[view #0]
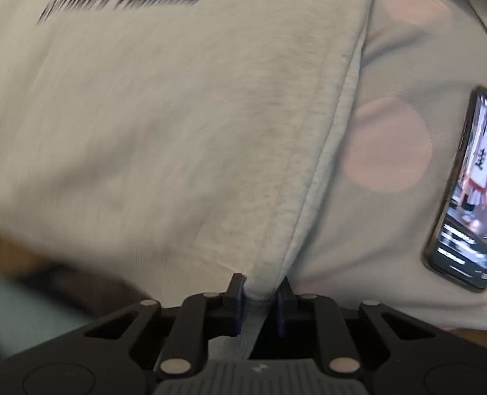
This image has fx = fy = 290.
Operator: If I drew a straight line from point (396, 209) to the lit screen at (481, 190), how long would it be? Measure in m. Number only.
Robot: 0.075
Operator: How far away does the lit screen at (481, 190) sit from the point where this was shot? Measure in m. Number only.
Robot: 0.156
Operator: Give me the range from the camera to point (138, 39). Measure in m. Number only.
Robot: 0.191
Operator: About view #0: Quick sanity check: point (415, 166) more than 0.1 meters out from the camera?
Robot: Yes
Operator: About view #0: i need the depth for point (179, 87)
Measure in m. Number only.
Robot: 0.182
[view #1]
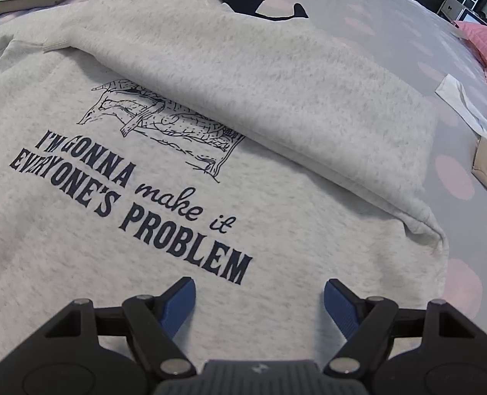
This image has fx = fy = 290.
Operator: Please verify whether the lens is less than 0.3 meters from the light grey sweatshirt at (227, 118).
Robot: Yes
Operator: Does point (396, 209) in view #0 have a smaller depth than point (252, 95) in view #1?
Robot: Yes
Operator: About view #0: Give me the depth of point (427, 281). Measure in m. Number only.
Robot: 0.162
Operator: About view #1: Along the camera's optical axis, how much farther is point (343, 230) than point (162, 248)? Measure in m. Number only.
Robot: 0.028
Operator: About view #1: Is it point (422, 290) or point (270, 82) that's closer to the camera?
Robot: point (422, 290)
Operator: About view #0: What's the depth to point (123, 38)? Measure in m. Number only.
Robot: 0.193
